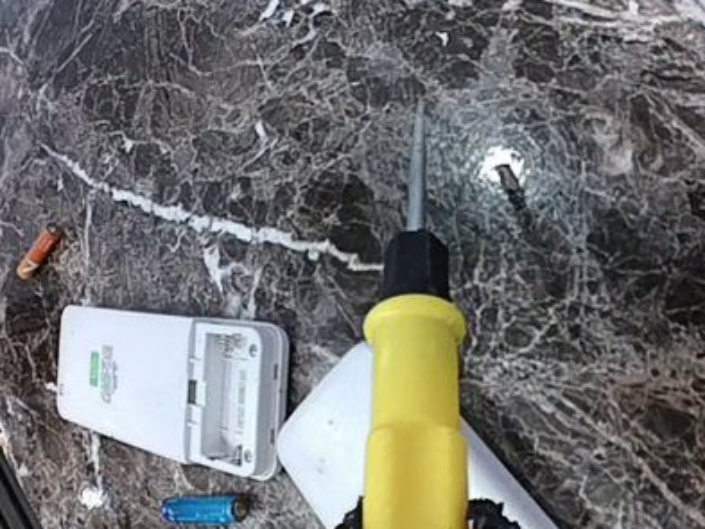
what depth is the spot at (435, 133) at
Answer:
188 millimeters.
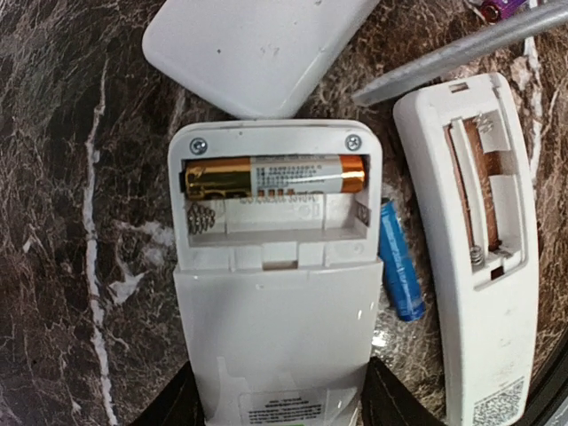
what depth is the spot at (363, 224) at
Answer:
77 millimeters.
